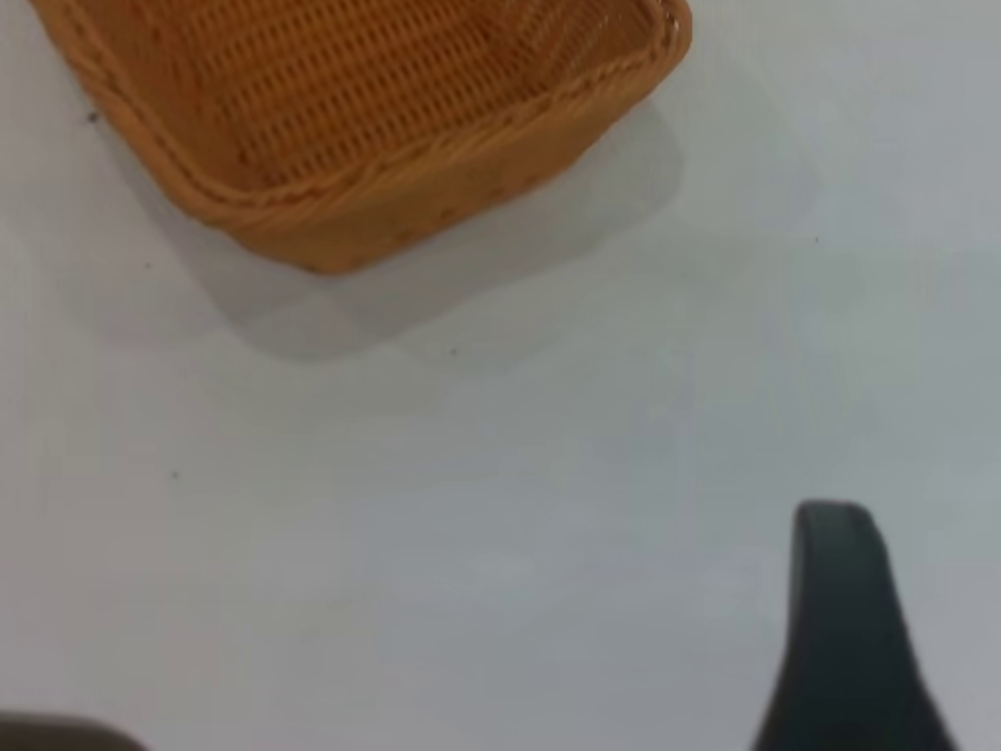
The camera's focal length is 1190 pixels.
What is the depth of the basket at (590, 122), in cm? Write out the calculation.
True span ≈ 22.1 cm
Opposite edges: (50, 41), (691, 41)
Span in the image = 691 - 50 = 641 px
Distance = focal length · true span / span in the image = 1190 · 22.1 / 641 = 41.0 cm
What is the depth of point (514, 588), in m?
0.430
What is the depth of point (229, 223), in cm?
37.7
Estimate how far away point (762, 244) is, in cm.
51.4
